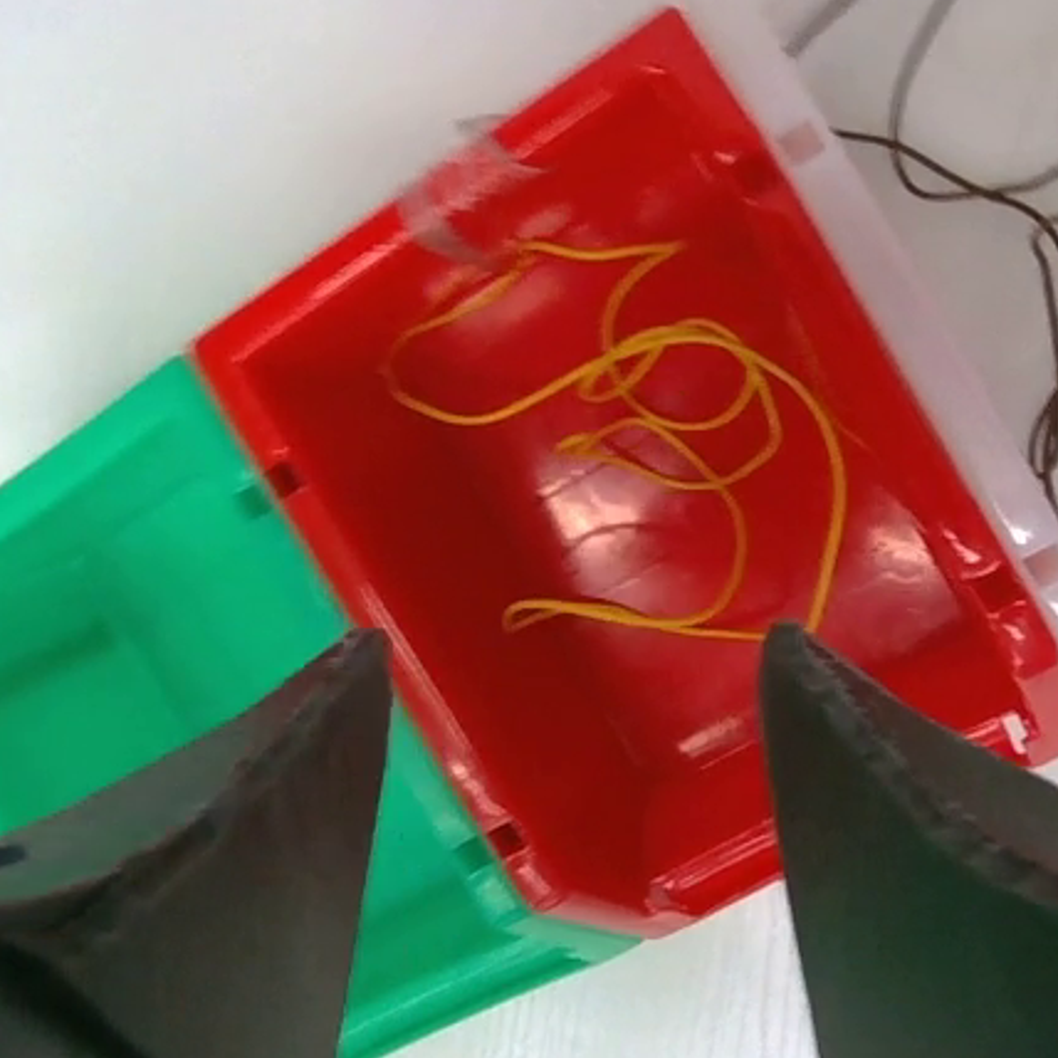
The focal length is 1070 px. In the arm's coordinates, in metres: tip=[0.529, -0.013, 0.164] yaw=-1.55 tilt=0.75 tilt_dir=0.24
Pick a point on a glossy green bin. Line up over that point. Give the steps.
Glossy green bin: at (105, 609)
Going straight down, the gripper lands at: (683, 511)
Error right in the image ≈ -0.174 m
Error up in the image ≈ -0.033 m
Image right, in the arm's axes = (cos(yaw), sin(yaw)) = (cos(-1.55), sin(-1.55)) = (0.021, -1.000)
Image up, in the arm's axes = (-sin(yaw), cos(yaw)) = (1.000, 0.021)
Move = error right × image right + error up × image up = -0.174 × (0.021, -1.000) + (-0.033) × (1.000, 0.021) = (-0.037, 0.173) m
New position = tip + move = (0.529, -0.013) + (-0.037, 0.173) = (0.492, 0.160) m
Distance to move = √((-0.037)² + 0.173²) = 0.177 m
Lined up before the move (within 0.02 m)? 0.177 ≥ 0.02, so no
